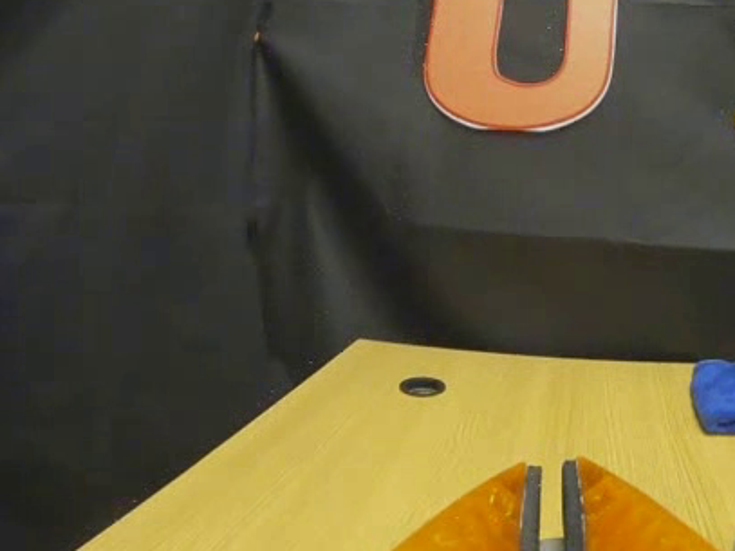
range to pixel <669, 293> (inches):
26.4
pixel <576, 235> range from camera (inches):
28.0
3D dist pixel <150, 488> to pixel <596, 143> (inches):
33.6
